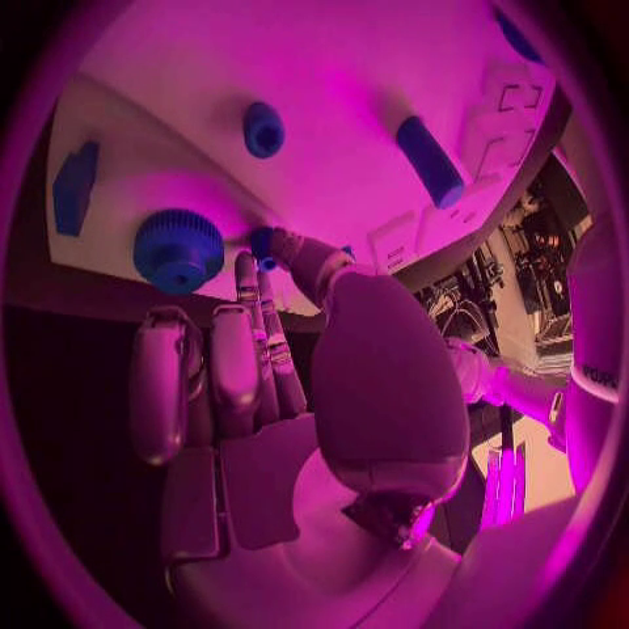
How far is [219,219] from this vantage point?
0.095m

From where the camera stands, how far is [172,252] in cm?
8.1

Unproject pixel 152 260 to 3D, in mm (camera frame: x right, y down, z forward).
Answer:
(-92, -26, 80)

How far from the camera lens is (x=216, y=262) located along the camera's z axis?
0.107 metres

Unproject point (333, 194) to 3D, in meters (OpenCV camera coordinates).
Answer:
(0.017, -0.065, 0.108)

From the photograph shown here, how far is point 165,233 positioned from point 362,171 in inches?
4.70

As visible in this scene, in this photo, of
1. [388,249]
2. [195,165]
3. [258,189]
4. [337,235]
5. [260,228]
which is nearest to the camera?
[195,165]

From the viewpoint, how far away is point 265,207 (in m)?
0.101

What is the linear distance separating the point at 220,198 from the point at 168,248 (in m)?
0.038

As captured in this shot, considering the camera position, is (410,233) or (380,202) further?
(410,233)

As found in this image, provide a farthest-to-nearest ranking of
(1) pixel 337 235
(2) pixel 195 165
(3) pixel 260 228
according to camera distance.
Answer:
(1) pixel 337 235 → (3) pixel 260 228 → (2) pixel 195 165

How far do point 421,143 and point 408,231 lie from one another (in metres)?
0.126

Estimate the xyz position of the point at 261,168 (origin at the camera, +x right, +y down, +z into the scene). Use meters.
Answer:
(-0.024, -0.059, 0.077)

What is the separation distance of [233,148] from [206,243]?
0.048 meters

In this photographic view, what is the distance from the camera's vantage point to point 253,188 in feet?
0.281

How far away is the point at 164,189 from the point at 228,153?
36 mm

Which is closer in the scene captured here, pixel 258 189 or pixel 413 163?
pixel 413 163

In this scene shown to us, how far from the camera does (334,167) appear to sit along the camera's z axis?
0.291ft

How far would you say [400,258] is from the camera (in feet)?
0.748

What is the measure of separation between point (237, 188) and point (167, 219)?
4.2cm

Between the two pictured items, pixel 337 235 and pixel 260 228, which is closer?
pixel 260 228

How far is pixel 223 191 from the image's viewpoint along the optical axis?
80 mm

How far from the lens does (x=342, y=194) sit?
11.0 cm
